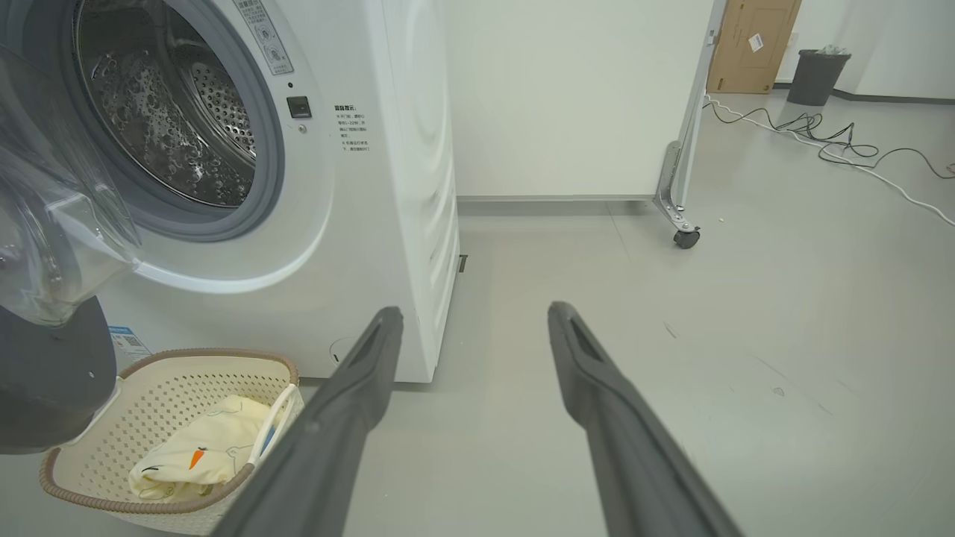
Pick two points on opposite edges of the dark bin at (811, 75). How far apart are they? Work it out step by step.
Actual span: about 23.4 cm
Edge pixels: (795, 71), (836, 82)
Span in pixels = sqrt((836 - 795)^2 + (82 - 71)^2) = 42 px
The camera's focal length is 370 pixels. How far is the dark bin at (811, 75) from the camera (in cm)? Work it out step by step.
Distance = focal length * actual span / span in pixels = 370 * 23.4 / 42 = 206.1 cm
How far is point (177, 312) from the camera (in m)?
0.556
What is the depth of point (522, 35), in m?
0.819
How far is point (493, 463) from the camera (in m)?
0.523
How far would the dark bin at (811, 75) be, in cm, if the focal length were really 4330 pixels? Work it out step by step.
Distance = focal length * actual span / span in pixels = 4330 * 23.4 / 42 = 2412.4 cm
